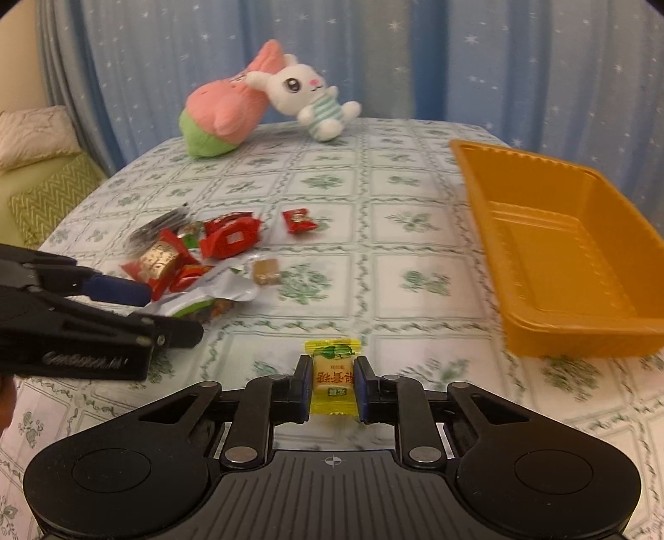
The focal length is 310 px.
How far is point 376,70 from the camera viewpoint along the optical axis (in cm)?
60.6

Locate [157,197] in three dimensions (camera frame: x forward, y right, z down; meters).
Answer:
(0.397, -0.251, -0.107)

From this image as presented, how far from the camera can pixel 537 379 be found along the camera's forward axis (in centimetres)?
16.2

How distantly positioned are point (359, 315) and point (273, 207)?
0.178m

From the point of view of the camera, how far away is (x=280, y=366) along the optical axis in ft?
0.616

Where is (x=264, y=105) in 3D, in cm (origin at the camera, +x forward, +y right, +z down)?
(49.2, -11.8, -28.9)

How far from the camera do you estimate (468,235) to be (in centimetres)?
28.4

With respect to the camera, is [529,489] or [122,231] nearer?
[529,489]

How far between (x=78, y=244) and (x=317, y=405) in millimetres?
413

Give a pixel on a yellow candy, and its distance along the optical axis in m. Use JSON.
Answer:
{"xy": [332, 378], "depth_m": 0.128}

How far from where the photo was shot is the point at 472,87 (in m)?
0.605

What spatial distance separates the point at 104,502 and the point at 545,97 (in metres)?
0.898

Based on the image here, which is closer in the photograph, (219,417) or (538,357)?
(219,417)

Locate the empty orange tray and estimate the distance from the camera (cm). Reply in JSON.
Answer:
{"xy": [556, 254], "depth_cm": 25.8}

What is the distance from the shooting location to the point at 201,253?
272 millimetres

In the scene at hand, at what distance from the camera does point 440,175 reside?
0.383m

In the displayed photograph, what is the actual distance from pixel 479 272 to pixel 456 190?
5.87 inches

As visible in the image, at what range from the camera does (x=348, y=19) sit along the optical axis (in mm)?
595

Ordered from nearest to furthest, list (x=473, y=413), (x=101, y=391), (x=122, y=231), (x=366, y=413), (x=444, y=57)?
(x=473, y=413), (x=366, y=413), (x=101, y=391), (x=122, y=231), (x=444, y=57)
